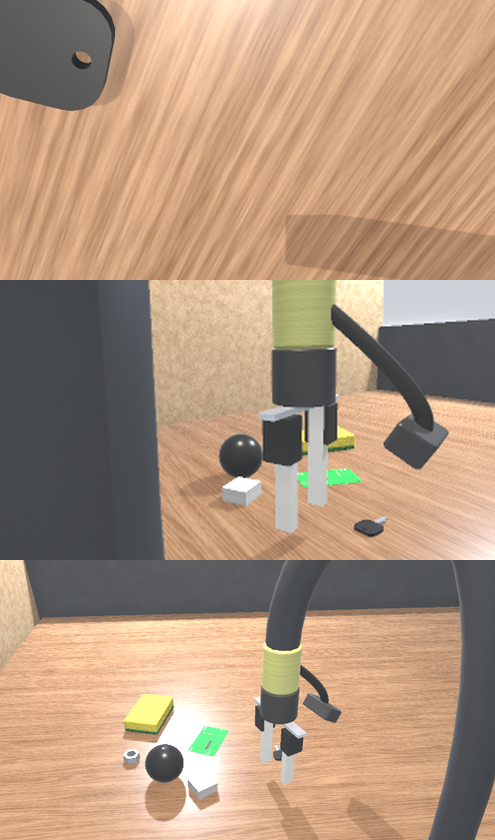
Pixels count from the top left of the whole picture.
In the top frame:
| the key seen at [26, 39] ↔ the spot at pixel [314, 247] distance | 8.6 cm |
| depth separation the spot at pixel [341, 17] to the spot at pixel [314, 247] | 3.5 cm |
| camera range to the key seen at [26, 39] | 10.9 cm |
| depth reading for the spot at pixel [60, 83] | 11.5 cm |
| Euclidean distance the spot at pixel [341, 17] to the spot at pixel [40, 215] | 8.8 cm |
